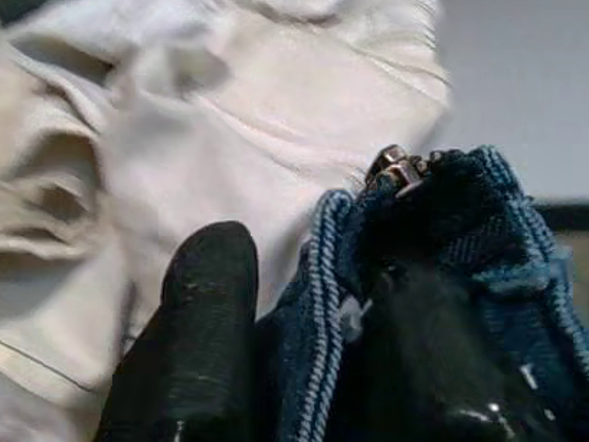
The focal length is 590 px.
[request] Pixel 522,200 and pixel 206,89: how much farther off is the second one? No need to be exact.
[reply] Something like 21 centimeters.
